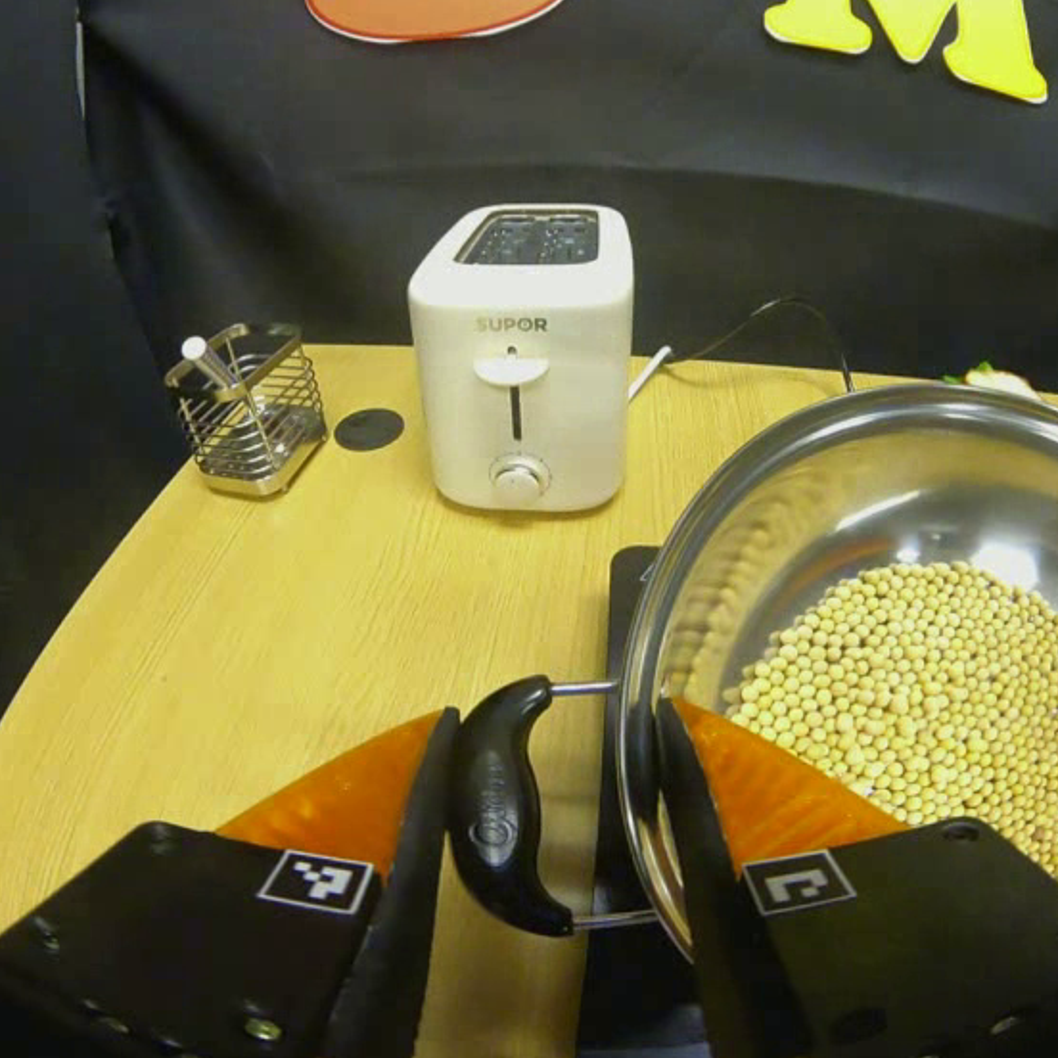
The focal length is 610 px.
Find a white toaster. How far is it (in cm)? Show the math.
Location: (526, 276)
Edge pixels: (416, 358), (629, 358)
Size in pixels = 629 - 416 = 213 px
Real size ≈ 10.6 cm
Depth = focal length * real size / size in pixels = 610 * 10.6 / 213 = 30.4 cm
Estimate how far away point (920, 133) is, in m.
0.469
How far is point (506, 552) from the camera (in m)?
0.332
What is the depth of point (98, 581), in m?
0.280
